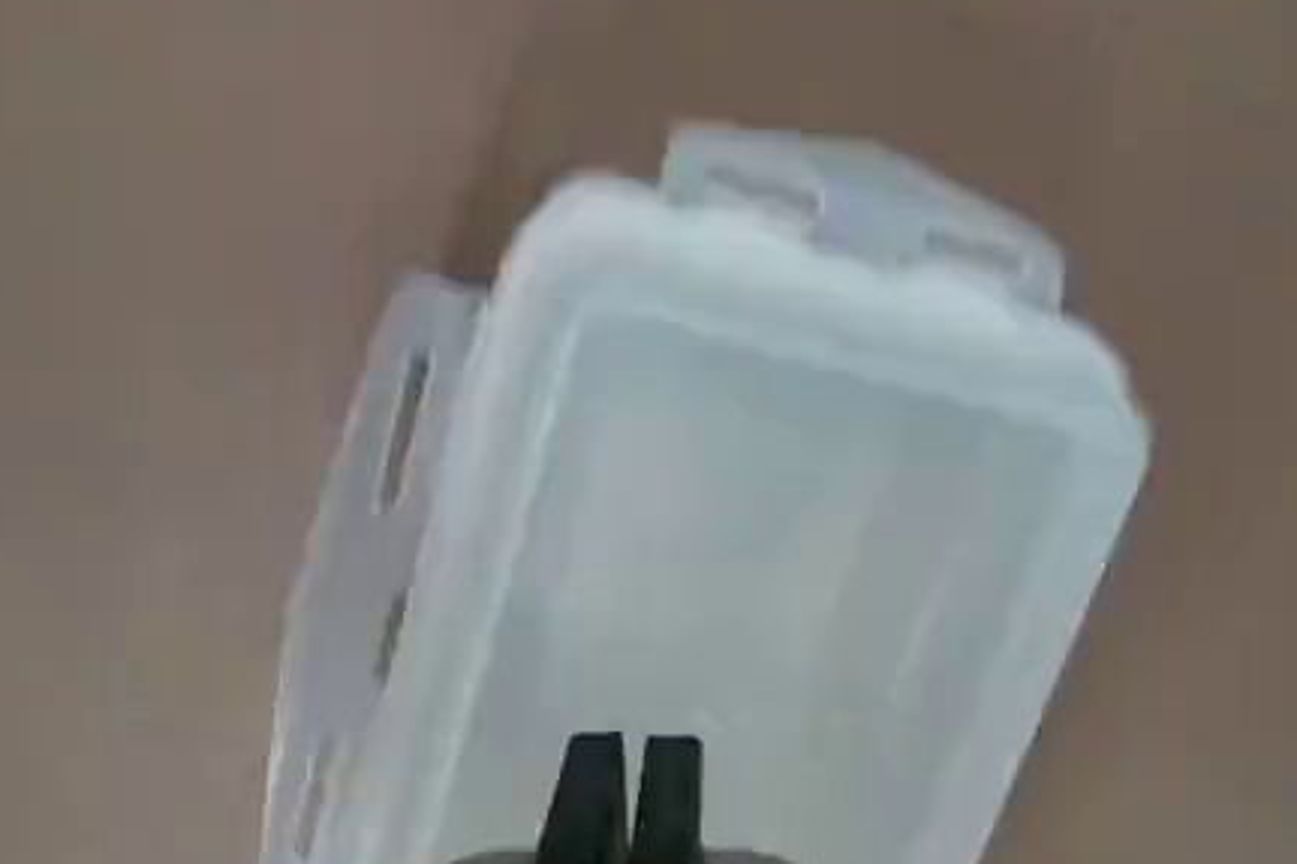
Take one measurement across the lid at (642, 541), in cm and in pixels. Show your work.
True size ~ 22.2 cm
Opposite edges: (344, 451), (1059, 667)
Apparent size = sqrt((1059 - 344)**2 + (667 - 451)**2) = 747 px
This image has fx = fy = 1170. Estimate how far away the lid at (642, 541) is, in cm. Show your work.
Distance = focal length * true size / apparent size = 1170 * 22.2 / 747 = 34.8 cm
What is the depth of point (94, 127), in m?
0.327
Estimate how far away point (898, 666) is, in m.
0.408
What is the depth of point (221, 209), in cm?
33.8
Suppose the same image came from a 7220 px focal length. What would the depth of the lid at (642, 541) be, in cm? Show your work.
Distance = focal length * true size / apparent size = 7220 * 22.2 / 747 = 214.6 cm
